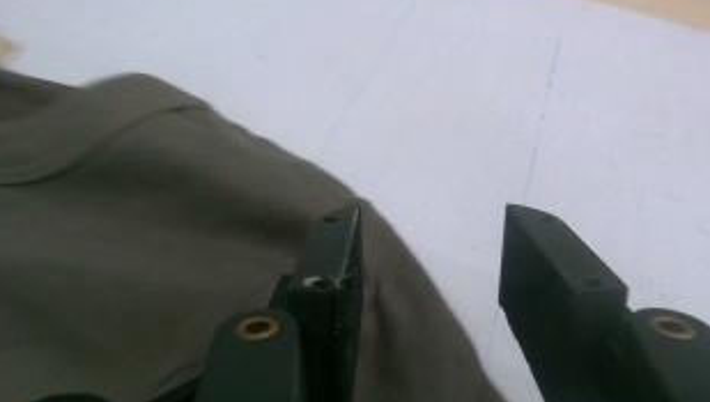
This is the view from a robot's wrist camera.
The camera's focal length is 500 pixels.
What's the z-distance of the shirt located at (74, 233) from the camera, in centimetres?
15.4 centimetres.
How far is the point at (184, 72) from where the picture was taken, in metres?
0.210 metres.
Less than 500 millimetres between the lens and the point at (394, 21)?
Yes.
